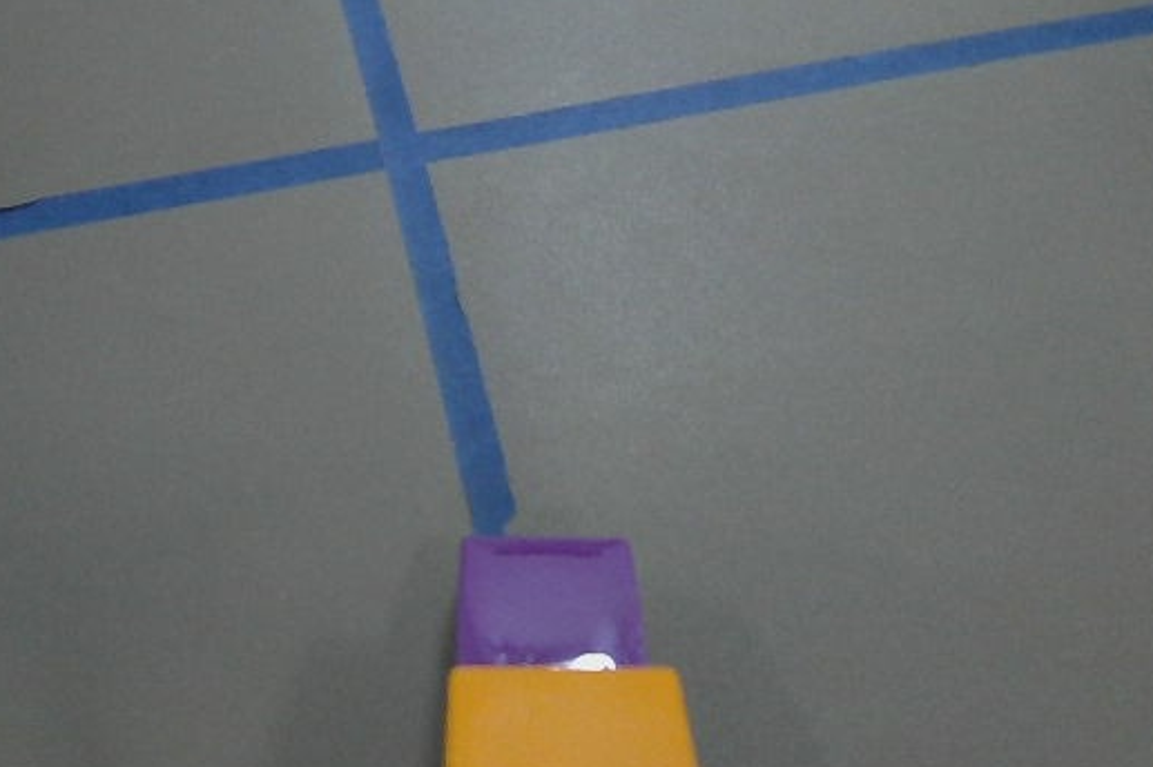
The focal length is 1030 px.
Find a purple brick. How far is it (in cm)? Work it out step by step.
Position in the image: (545, 600)
Opposite edges: (460, 602), (638, 602)
Span in the image = 638 - 460 = 178 px
True span ≈ 3.0 cm
Depth = focal length * true span / span in the image = 1030 * 3.0 / 178 = 17.4 cm
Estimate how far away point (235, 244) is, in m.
0.245
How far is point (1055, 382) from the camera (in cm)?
22.8
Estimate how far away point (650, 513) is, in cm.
21.4
